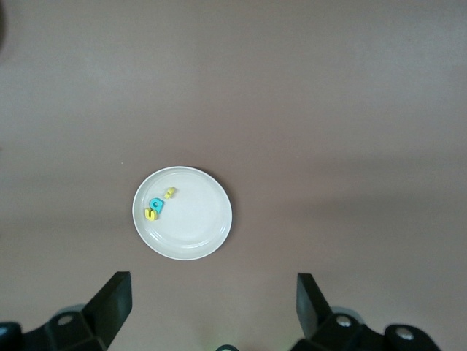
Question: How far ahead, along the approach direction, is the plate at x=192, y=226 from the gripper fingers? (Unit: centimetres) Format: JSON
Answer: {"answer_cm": 41.8}

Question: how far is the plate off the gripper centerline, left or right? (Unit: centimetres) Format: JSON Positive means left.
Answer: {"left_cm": 7.5}

